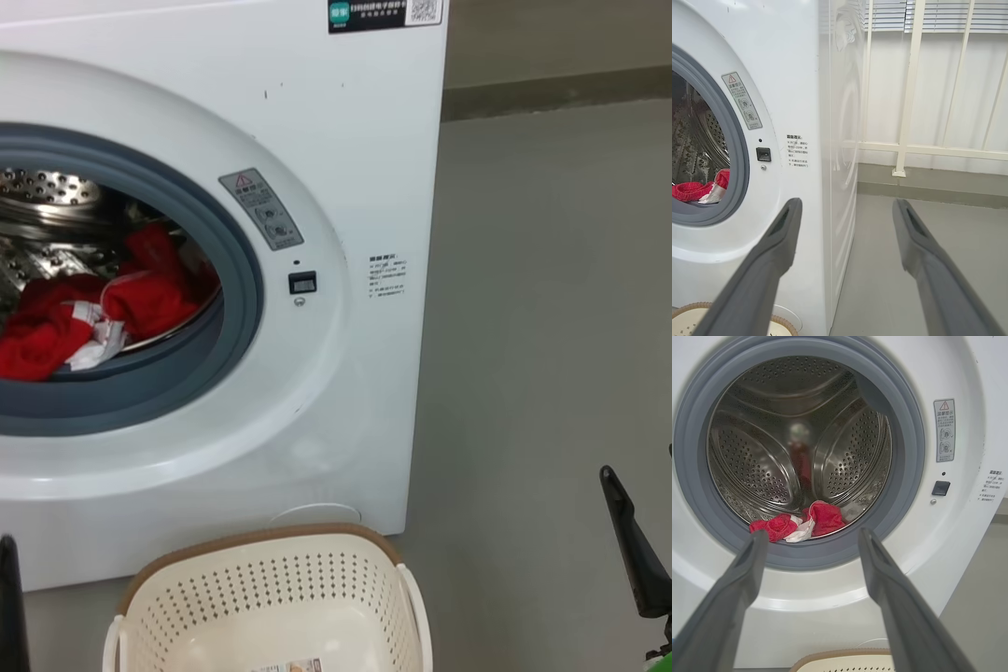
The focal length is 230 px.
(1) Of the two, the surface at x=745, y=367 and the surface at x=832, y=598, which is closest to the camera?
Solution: The surface at x=745, y=367.
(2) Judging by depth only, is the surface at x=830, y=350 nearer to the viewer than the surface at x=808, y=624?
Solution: Yes.
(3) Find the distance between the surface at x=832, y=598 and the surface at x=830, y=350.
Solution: ~38 cm.
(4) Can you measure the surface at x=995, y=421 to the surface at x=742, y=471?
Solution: ~60 cm.
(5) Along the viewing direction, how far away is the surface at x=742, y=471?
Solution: ~66 cm.
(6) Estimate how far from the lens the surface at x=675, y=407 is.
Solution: ~25 cm.
